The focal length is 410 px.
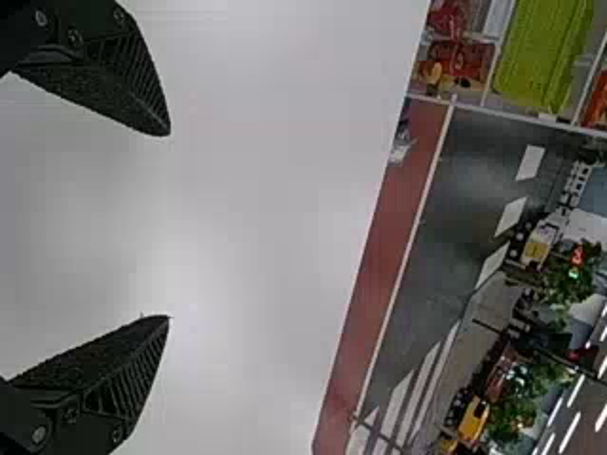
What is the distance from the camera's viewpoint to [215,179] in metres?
0.326

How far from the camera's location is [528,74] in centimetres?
123.3

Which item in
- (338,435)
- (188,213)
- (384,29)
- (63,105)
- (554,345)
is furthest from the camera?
(554,345)

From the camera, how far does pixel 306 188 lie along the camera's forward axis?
427 mm

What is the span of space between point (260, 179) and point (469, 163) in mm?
3820

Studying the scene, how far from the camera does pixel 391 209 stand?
308.3 cm

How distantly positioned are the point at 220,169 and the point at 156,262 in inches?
3.38

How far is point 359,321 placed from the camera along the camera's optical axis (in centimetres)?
335.4

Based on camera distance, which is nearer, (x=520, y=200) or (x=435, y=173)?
(x=435, y=173)

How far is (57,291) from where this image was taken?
0.260 m

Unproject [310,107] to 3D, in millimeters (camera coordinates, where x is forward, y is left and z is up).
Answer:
(383, -7, 113)

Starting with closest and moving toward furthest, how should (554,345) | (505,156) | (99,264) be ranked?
(99,264) → (505,156) → (554,345)

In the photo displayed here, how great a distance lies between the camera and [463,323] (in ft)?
20.983

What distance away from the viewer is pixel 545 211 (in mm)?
9639

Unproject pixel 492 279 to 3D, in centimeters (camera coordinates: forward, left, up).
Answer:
(716.3, -338.7, -93.5)

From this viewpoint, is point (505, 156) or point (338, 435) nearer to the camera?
point (338, 435)

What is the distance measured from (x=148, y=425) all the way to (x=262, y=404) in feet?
0.583

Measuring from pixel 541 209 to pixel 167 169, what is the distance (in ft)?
34.901

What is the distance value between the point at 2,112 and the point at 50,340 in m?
0.143

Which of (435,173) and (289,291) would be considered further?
(435,173)

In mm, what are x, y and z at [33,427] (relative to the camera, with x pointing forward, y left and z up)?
(118, 75, -56)

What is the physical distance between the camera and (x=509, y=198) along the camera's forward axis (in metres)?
5.986

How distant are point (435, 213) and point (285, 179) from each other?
3.329 m
